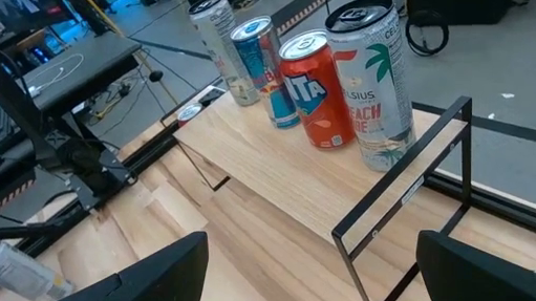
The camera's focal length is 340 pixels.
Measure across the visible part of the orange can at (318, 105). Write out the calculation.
True span ≈ 12.5 cm
Opposite edges: (298, 35), (331, 147)
Apparent span = sqrt((331 - 298)^2 + (147 - 35)^2) = 117 px
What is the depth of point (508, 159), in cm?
147.2
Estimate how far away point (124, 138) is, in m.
2.96
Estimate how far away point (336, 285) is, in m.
0.45
